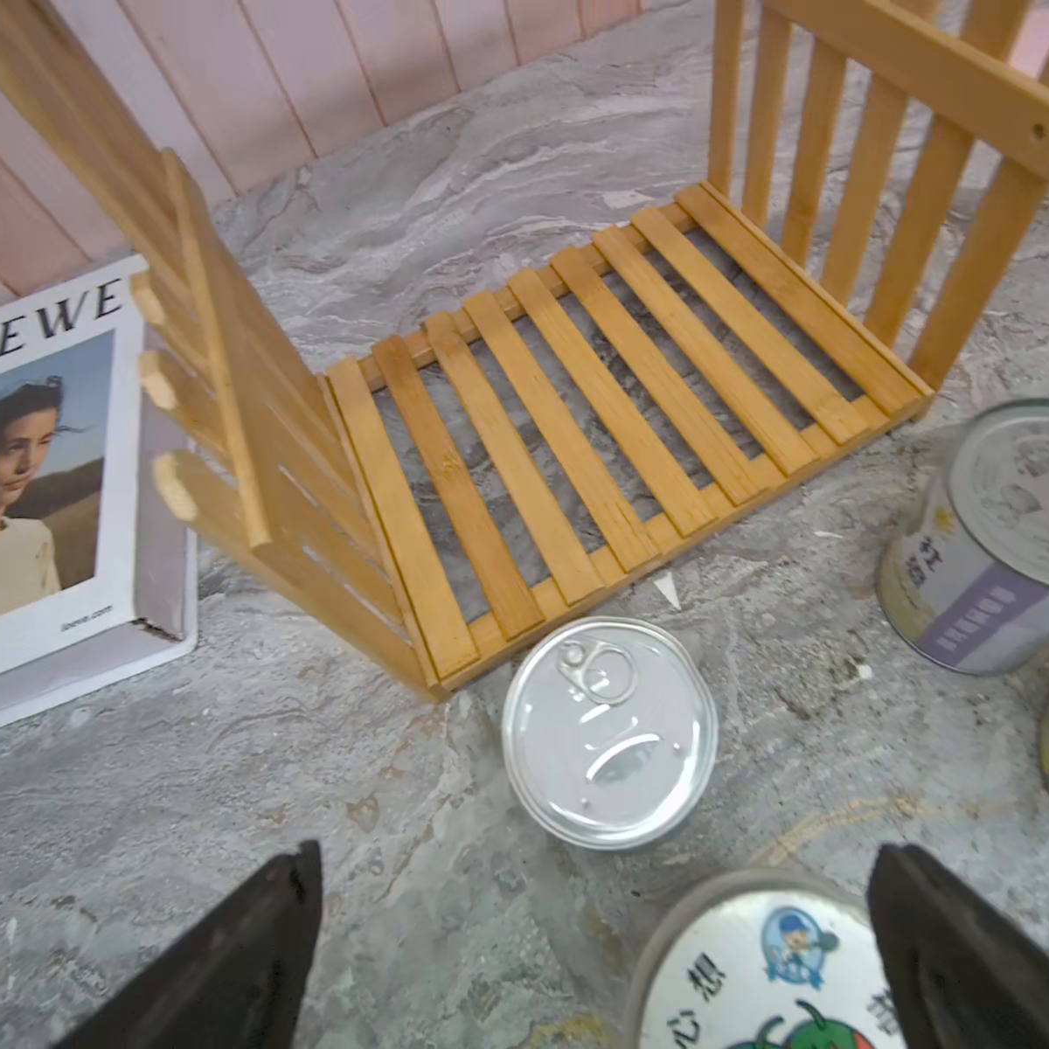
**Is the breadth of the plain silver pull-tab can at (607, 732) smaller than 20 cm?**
yes

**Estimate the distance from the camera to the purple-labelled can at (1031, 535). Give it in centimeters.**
approx. 19.9 cm

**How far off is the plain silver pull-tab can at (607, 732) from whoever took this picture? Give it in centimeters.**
approx. 20.7 cm

